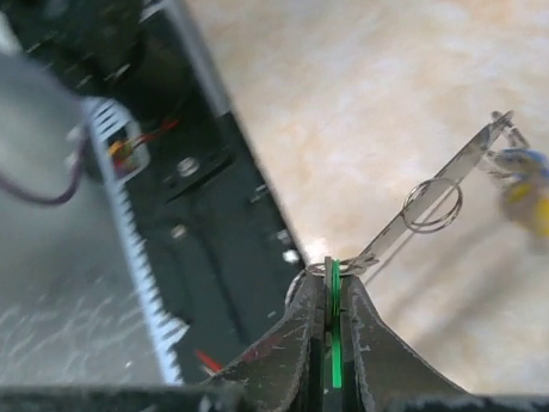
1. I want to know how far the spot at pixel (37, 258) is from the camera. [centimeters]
48.9 centimeters.
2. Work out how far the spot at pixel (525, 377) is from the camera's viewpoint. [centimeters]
27.4 centimeters.
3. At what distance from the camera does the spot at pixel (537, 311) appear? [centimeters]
28.2 centimeters.
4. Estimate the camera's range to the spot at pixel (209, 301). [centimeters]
38.5 centimeters.
